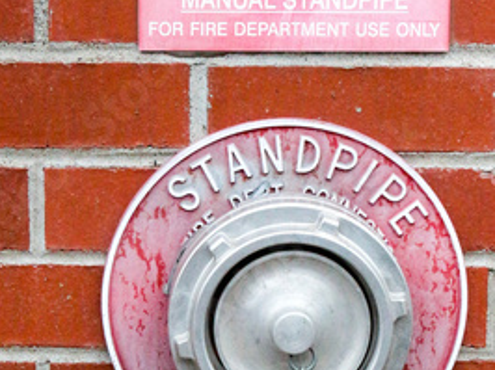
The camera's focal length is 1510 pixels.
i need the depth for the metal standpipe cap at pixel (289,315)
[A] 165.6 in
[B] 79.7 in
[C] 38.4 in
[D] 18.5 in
C
